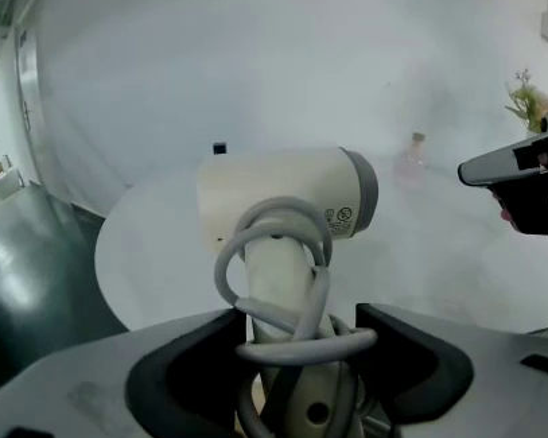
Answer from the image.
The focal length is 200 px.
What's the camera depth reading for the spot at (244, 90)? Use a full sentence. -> From the look of it, the spot at (244, 90) is 590 mm from the camera.
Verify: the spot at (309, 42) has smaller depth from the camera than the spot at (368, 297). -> No
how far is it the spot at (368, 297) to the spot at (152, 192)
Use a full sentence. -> The segment joining the spot at (368, 297) and the spot at (152, 192) has a length of 350 mm.
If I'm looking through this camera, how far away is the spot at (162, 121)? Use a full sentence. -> From the lens, the spot at (162, 121) is about 756 mm away.
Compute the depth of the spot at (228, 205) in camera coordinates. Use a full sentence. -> The z-distance from the camera to the spot at (228, 205) is 123 mm.
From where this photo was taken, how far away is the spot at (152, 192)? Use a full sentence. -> The depth of the spot at (152, 192) is 323 mm.
